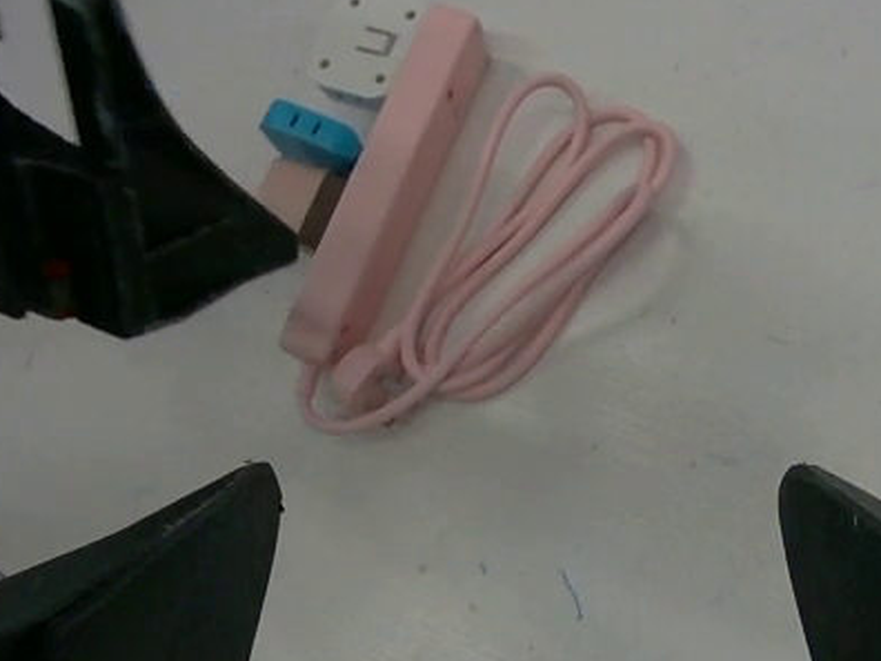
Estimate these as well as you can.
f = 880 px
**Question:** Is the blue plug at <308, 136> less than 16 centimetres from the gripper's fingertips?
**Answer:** No.

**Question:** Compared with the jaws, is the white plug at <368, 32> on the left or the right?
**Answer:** Left.

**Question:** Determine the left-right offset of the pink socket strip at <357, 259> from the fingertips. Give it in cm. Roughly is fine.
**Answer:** Left: 9 centimetres.

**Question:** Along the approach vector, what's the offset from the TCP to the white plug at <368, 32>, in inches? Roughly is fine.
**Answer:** 14 inches.

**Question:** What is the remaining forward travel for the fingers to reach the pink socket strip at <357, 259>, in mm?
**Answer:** 239 millimetres.

